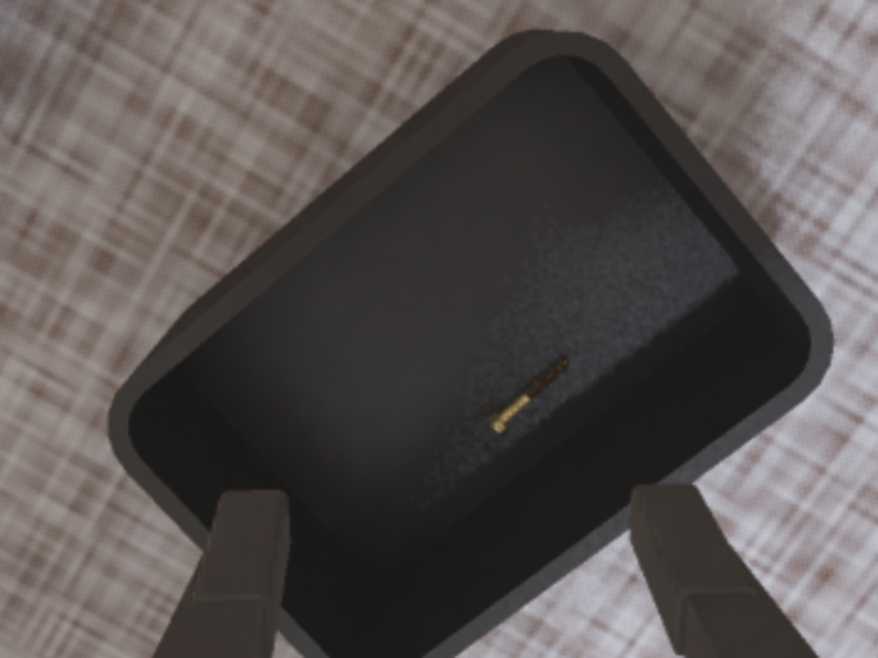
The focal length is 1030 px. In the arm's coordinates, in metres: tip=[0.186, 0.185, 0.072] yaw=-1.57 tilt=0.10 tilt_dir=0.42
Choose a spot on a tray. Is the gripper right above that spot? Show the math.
Tray: pixel (461, 340)
Where the gripper would land: (447, 327)
Error right in the image: about 0.003 m
Error up in the image: about -0.003 m
Image right, in the arm's axes = (cos(yaw), sin(yaw)) = (cos(-1.57), sin(-1.57)) = (0.001, -1.000)
Image up, in the arm's axes = (-sin(yaw), cos(yaw)) = (1.000, 0.001)
Move = error right * image right + error up * image up = 0.003 * (0.001, -1.000) + (-0.003) * (1.000, 0.001) = (-0.003, -0.003) m
Target = tip + move = (0.186, 0.185) + (-0.003, -0.003) = (0.183, 0.182) m
Distance to move = sqrt((-0.003)^2 + (-0.003)^2) = 0.004 m
Lined up (within 0.02 m)? 0.004 < 0.02, so yes
